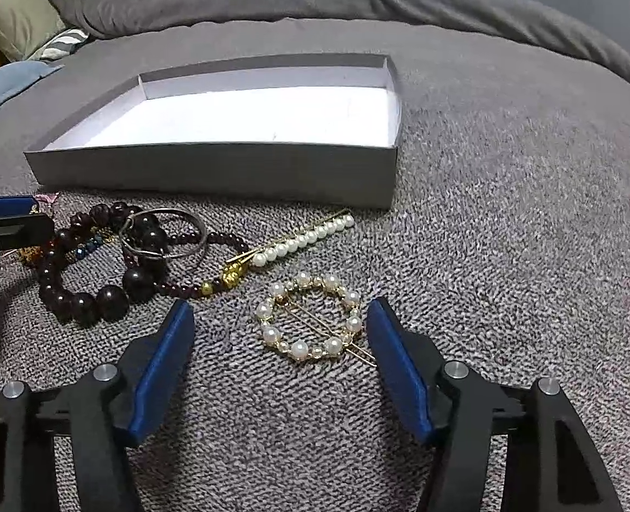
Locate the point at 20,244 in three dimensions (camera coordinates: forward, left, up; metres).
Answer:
(0.129, 0.157, 0.001)

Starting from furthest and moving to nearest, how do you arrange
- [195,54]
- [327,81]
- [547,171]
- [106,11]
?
[106,11] → [195,54] → [327,81] → [547,171]

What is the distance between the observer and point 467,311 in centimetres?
12.5

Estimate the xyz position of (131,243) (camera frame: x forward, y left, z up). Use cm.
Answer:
(16.0, 9.7, 0.5)

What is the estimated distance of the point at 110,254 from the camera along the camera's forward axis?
0.164 meters

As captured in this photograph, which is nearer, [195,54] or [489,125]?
[489,125]

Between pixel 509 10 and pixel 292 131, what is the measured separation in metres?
0.681

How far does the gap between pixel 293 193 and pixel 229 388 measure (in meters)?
0.105

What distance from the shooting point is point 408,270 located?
0.142 m

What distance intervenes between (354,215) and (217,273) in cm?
7.6

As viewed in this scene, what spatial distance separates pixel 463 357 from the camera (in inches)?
4.49

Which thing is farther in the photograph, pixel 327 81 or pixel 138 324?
pixel 327 81

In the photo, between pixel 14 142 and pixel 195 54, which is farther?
pixel 195 54

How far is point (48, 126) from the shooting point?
326 mm

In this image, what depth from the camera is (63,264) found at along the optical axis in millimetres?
151

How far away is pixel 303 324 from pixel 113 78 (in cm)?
55.2

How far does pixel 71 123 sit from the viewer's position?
0.805 ft

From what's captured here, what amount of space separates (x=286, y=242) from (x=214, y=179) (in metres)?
0.059

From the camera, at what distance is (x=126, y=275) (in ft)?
0.432

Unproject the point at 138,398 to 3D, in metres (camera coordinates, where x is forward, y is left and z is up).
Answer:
(0.067, 0.041, -0.035)

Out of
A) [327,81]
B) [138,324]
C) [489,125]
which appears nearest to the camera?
[138,324]

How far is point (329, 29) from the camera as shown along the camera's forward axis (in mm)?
518
